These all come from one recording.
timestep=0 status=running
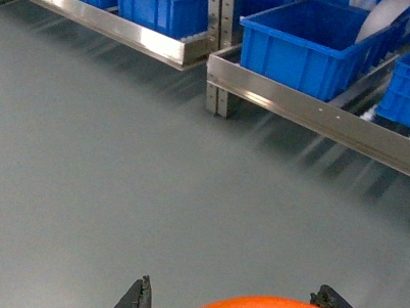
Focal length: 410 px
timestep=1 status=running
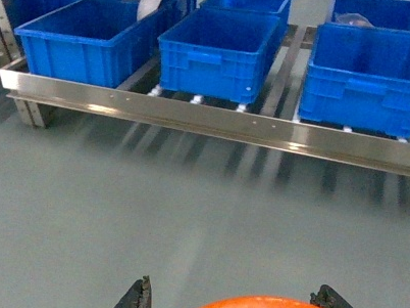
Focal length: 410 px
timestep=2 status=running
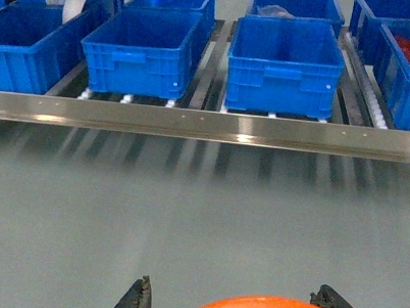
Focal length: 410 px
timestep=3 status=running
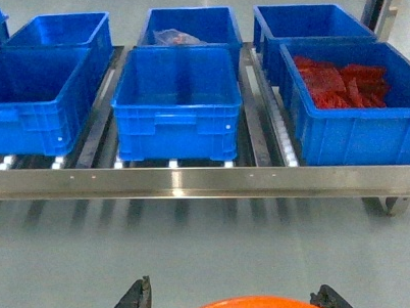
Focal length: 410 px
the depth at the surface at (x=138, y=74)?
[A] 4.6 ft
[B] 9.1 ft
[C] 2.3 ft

[A]

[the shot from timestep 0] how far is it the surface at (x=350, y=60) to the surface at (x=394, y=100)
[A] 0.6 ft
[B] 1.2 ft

[A]

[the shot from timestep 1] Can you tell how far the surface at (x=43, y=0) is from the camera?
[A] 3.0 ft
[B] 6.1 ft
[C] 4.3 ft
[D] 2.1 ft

[B]

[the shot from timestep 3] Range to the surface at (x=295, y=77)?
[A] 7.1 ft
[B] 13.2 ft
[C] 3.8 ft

[C]

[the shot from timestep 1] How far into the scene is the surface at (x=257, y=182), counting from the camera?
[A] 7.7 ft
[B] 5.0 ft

[B]

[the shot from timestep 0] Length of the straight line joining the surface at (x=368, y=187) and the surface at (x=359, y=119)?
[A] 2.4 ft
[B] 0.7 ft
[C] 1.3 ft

[C]

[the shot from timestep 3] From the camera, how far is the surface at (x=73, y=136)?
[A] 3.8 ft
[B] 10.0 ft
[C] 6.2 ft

[A]

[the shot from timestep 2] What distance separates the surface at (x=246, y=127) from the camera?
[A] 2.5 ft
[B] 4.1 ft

[B]

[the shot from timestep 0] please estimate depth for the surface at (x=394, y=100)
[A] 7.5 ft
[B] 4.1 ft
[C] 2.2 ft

[B]

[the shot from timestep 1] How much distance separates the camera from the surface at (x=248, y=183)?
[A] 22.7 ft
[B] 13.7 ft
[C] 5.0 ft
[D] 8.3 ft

[C]

